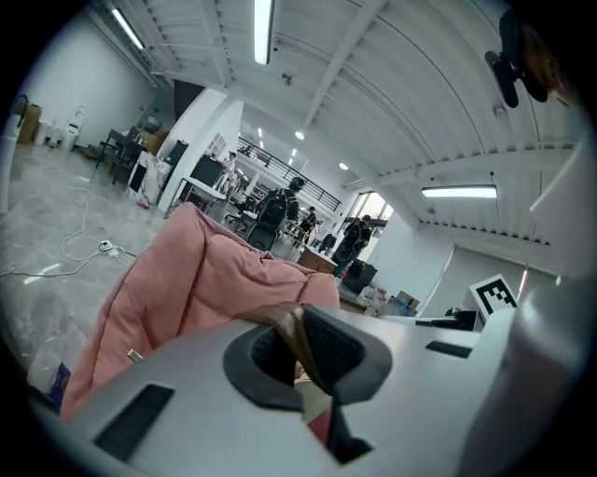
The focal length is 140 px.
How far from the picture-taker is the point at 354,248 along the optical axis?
280.2cm

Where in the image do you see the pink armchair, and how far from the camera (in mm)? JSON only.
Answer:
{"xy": [186, 279], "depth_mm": 294}

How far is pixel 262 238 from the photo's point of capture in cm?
156.2

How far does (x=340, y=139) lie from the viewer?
7.616 ft

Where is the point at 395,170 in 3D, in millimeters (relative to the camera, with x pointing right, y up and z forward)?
(1838, 1263, 2200)

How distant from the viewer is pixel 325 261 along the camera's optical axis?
8.051 ft

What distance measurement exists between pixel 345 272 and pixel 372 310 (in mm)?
1465

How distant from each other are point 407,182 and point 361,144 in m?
1.152

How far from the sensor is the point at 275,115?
209.7cm

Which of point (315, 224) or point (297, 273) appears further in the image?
point (315, 224)

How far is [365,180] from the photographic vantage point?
266.8 cm

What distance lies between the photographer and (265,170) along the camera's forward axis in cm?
395.0

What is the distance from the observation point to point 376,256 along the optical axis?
4.051 meters

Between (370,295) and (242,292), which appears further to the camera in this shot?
(370,295)

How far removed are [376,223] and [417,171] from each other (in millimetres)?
3331

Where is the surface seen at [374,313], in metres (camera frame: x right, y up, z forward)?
(1.609, -1.615, 2.561)

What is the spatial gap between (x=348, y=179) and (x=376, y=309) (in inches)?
163.83

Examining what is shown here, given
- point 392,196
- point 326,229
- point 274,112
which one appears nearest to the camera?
point 274,112
